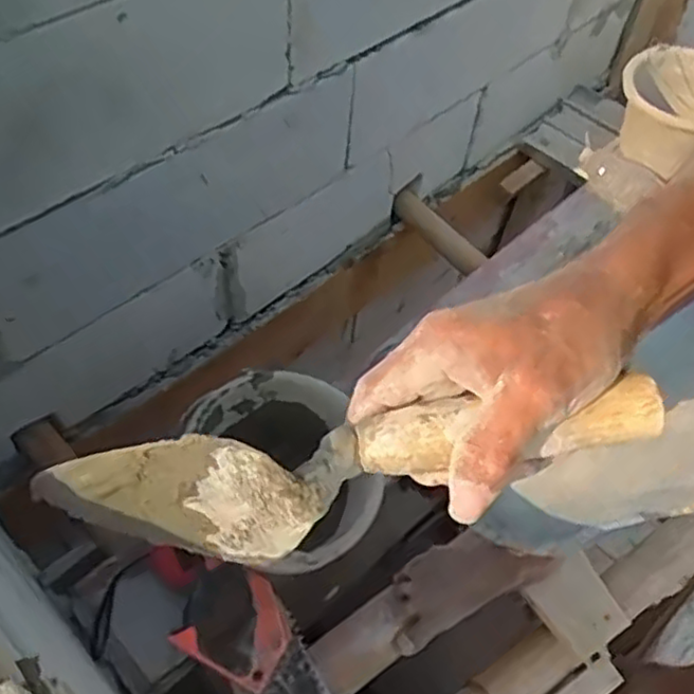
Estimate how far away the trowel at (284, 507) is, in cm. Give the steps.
Edges: (31, 496), (664, 404)
True size ≈ 27.5 cm
Apparent size = sqrt((664 - 31)^2 + (496 - 404)^2) = 640 px
Focal length ≈ 730 px
Depth = focal length * true size / apparent size = 730 * 27.5 / 640 = 31.4 cm
